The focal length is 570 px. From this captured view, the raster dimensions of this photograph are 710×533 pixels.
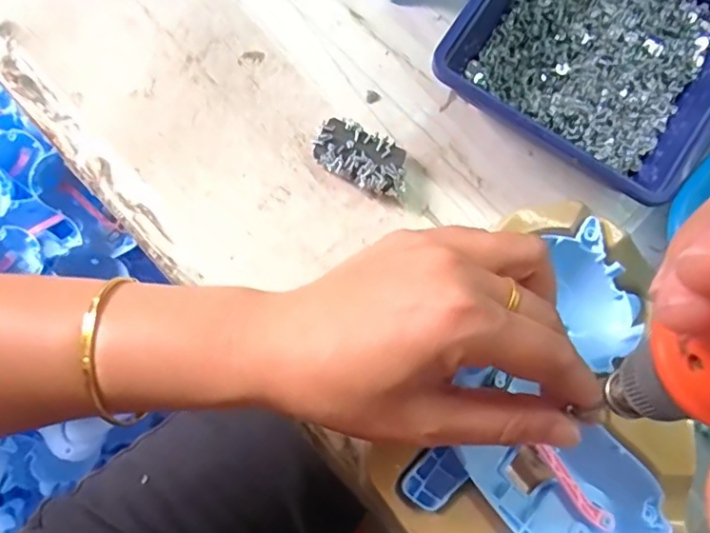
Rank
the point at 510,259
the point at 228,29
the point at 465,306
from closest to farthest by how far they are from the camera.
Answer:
the point at 465,306 < the point at 510,259 < the point at 228,29

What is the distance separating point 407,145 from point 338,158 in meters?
0.05

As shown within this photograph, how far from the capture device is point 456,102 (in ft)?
1.17

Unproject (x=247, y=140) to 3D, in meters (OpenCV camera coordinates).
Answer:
(-0.064, -0.076, 0.344)

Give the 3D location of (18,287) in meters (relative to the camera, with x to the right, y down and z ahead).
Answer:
(-0.140, 0.009, 0.240)

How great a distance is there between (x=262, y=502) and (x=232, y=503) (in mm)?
19

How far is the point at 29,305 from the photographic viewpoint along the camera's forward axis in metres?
0.23

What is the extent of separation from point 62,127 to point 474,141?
247mm

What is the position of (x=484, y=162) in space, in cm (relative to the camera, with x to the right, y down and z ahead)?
(7.9, -6.4, 34.7)

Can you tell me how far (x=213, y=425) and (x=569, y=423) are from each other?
0.26m

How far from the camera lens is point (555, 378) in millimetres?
198

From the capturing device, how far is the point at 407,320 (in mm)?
194

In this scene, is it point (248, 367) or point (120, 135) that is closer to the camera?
point (248, 367)

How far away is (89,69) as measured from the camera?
0.35 metres

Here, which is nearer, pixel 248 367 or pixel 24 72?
pixel 248 367

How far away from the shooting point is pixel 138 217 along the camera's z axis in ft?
1.07

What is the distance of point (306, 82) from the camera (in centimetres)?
35.7

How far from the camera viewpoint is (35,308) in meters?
0.23

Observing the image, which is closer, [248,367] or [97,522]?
[248,367]

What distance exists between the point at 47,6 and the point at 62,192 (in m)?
0.26

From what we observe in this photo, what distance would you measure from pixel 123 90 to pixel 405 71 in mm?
173

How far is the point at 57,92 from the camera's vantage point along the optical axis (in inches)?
13.50

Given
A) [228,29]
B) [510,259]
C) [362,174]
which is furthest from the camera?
[228,29]
